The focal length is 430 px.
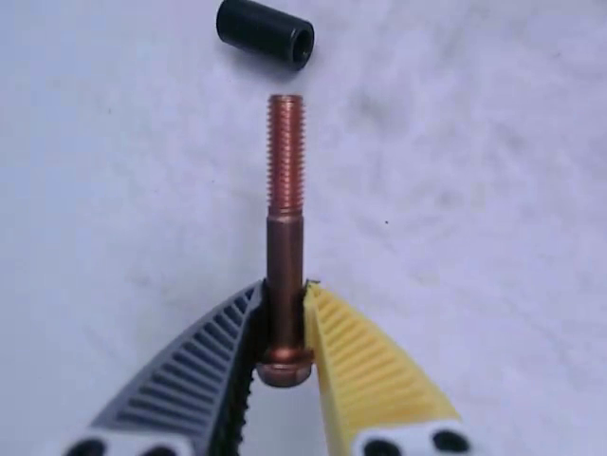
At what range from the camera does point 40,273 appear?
8.98 inches

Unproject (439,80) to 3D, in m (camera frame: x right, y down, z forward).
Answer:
(0.048, -0.052, 0.153)

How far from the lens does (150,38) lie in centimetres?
19.7

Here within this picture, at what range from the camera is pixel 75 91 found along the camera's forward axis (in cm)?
21.5

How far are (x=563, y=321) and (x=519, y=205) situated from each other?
0.133ft

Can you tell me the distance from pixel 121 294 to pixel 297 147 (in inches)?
5.45

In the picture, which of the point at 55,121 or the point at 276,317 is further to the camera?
the point at 55,121

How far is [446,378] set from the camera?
6.09 inches

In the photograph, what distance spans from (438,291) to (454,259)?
0.042ft

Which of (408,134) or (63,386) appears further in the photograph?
(63,386)

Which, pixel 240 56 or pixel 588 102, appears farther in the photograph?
pixel 240 56

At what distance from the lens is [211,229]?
0.189 meters

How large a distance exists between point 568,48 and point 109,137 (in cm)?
19.4

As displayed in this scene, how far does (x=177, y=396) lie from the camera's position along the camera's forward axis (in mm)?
85

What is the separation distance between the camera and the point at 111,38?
0.671 ft

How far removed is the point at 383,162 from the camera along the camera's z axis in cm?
16.1

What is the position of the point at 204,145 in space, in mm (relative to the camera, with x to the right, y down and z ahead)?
(-45, -36, 189)
